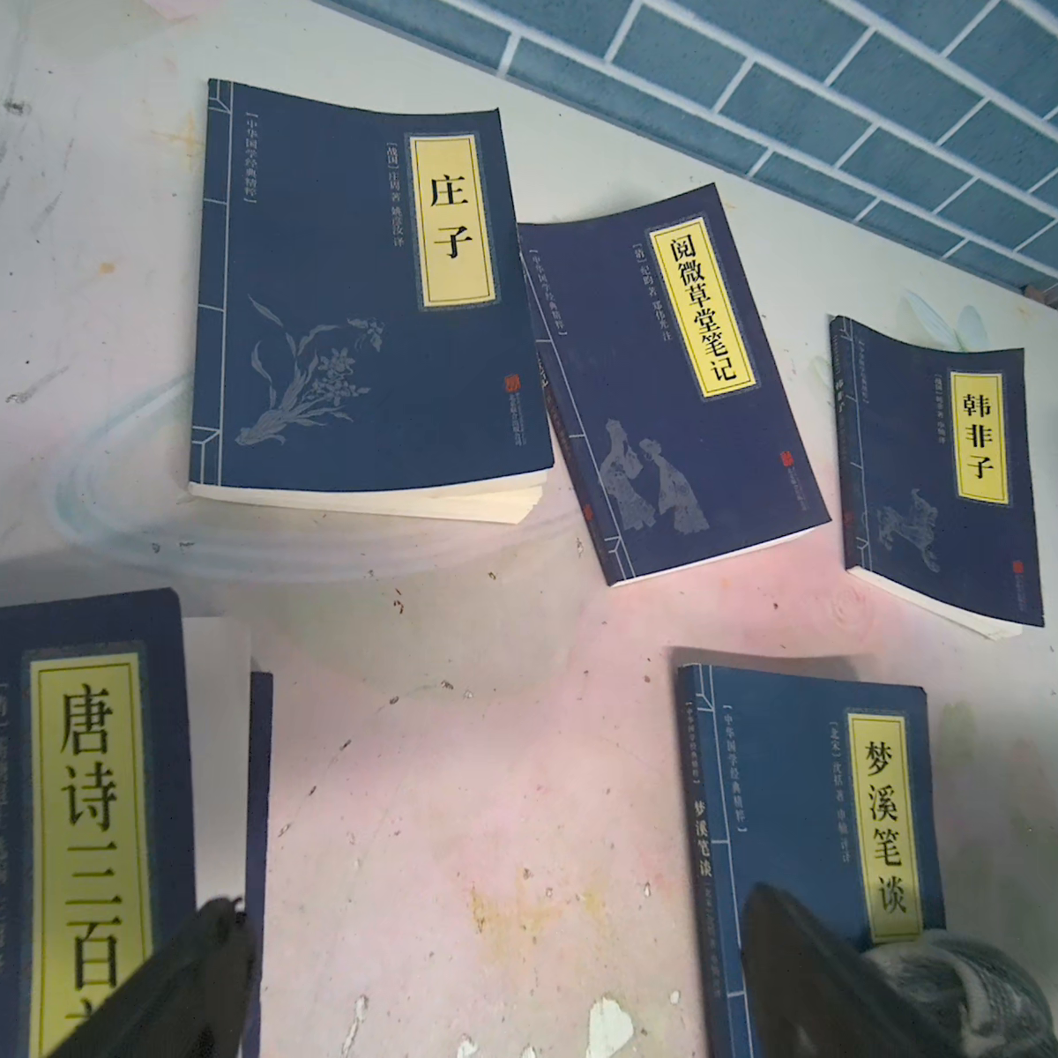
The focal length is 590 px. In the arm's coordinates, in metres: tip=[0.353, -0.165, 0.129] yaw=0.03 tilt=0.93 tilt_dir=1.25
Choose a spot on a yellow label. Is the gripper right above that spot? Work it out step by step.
Yellow label: pixel (683, 248)
Spot straight below the gripper: (351, 862)
Gap right in the picture: about 0.143 m
Gap up in the picture: about 0.275 m
Picture right, in the arm's axes = (cos(yaw), sin(yaw)) = (cos(0.03), sin(0.03)) = (1.000, 0.030)
Picture up, in the arm's axes = (-sin(yaw), cos(yaw)) = (-0.030, 1.000)
Move = gap right * picture right + gap up * picture up = 0.143 * (1.000, 0.030) + 0.275 * (-0.030, 1.000) = (0.135, 0.279) m
Goal = tip + move = (0.353, -0.165) + (0.135, 0.279) = (0.488, 0.114) m
Distance to move = sqrt(0.135^2 + 0.279^2) = 0.310 m
Lined up (within 0.02 m)? 0.310 >= 0.02, so no
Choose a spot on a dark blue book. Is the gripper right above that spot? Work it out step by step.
Dark blue book: pixel (935, 475)
Spot straight below the gripper: (351, 862)
Gap right in the picture: about 0.346 m
Gap up in the picture: about 0.200 m
Picture right, in the arm's axes = (cos(yaw), sin(yaw)) = (cos(0.03), sin(0.03)) = (1.000, 0.030)
Picture up, in the arm's axes = (-sin(yaw), cos(yaw)) = (-0.030, 1.000)
Move = gap right * picture right + gap up * picture up = 0.346 * (1.000, 0.030) + 0.200 * (-0.030, 1.000) = (0.340, 0.210) m
Goal = tip + move = (0.353, -0.165) + (0.340, 0.210) = (0.693, 0.045) m
Distance to move = sqrt(0.340^2 + 0.210^2) = 0.400 m
Lined up (within 0.02 m)? 0.400 >= 0.02, so no
